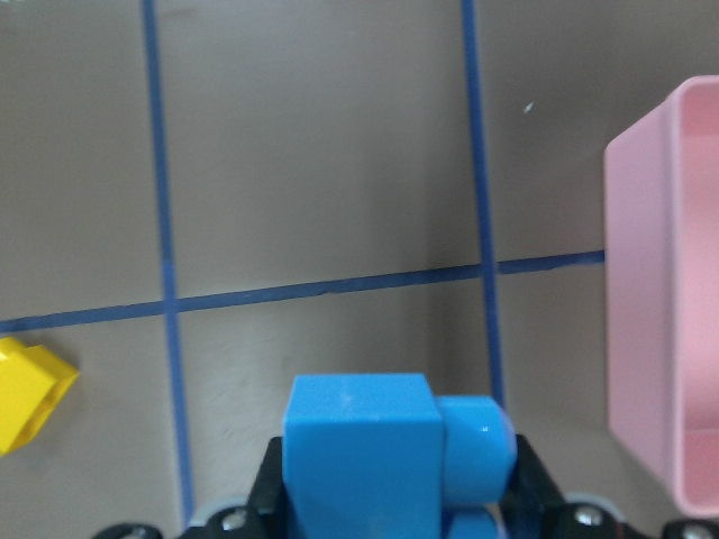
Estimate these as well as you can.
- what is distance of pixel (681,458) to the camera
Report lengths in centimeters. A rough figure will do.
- about 30 cm
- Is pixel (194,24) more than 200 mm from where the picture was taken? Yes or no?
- yes
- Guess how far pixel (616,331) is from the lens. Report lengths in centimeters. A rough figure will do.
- about 39 cm
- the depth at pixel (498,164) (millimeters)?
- about 397 mm
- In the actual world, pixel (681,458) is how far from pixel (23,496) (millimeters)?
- about 462 mm
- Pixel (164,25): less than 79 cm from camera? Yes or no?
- yes
